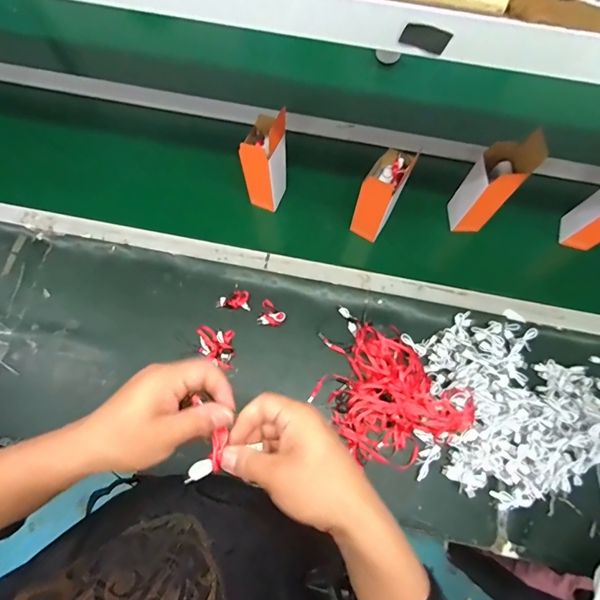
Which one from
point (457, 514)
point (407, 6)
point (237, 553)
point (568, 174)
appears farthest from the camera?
point (568, 174)

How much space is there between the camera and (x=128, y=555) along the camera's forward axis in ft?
0.987

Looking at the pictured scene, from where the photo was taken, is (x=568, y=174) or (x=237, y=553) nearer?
(x=237, y=553)

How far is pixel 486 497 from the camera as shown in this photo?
678mm

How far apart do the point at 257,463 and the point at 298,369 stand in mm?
426

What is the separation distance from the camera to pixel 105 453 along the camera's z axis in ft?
1.045

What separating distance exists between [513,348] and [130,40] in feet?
4.497

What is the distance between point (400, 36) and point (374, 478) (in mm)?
636

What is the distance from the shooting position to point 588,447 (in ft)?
2.262

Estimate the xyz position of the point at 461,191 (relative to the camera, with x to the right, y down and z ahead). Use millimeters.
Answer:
(314, -210, 778)

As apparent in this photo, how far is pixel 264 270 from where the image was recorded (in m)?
0.807

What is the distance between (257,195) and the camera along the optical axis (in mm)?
810

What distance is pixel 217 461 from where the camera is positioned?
0.335 meters

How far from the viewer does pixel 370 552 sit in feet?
0.999

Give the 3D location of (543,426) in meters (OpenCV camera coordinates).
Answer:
(0.407, 0.212, 0.670)

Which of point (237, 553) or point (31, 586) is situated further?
point (237, 553)

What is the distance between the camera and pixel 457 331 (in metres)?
0.760

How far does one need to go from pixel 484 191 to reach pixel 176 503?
0.653m

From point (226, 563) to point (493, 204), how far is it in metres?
0.691

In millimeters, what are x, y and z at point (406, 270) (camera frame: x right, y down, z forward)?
(253, -69, 950)

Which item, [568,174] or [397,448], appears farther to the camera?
[568,174]

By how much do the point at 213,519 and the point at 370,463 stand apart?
0.395 metres

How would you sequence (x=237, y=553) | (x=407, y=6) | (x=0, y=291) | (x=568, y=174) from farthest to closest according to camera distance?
(x=568, y=174)
(x=0, y=291)
(x=237, y=553)
(x=407, y=6)
